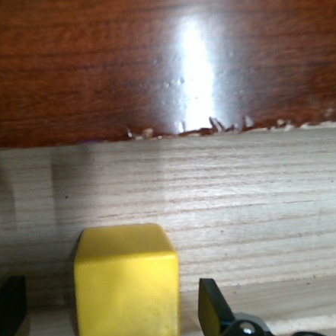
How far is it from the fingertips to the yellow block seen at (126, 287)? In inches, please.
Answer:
~1.0 in
